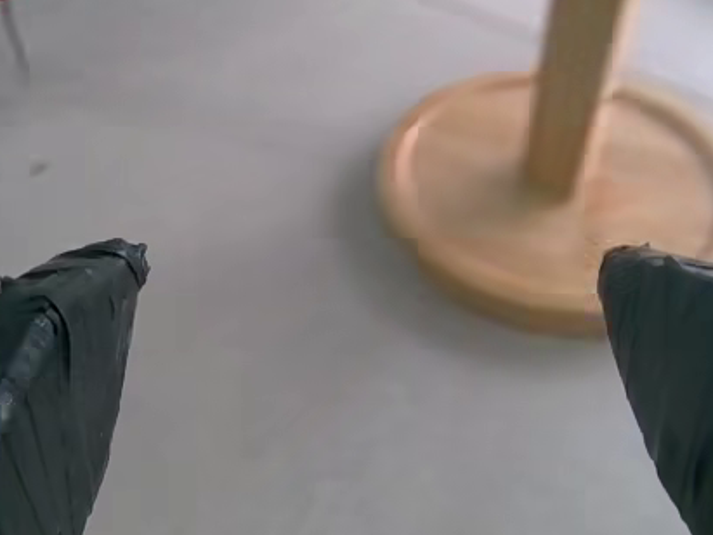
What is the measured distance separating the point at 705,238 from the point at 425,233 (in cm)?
8.5

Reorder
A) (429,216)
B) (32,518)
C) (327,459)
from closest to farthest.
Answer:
(32,518) → (327,459) → (429,216)

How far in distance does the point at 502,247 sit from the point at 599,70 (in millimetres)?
60

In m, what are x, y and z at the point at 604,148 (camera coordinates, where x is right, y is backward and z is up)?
(0.089, -0.251, 0.043)

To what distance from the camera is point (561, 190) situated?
0.233 meters

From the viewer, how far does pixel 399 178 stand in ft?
0.784

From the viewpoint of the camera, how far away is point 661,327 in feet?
0.289

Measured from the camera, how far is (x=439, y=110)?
26.6 cm

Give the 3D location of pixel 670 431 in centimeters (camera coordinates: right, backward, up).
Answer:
(3.7, -8.6, -1.9)

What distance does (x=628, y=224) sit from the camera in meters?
0.225

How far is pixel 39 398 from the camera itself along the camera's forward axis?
64mm

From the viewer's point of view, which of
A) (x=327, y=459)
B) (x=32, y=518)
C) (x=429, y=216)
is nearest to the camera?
(x=32, y=518)

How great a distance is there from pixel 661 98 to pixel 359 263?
139 millimetres

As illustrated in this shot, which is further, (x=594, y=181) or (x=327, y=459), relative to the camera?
(x=594, y=181)

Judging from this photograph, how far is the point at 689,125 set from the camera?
9.98 inches

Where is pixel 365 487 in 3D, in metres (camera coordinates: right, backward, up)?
(0.002, -0.169, -0.052)

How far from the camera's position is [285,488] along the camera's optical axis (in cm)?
16.9

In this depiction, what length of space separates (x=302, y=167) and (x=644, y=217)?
0.116 meters

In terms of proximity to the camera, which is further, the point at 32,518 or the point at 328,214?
the point at 328,214

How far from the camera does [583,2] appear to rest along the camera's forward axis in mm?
184

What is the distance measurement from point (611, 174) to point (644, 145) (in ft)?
0.068

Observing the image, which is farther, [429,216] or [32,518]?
[429,216]
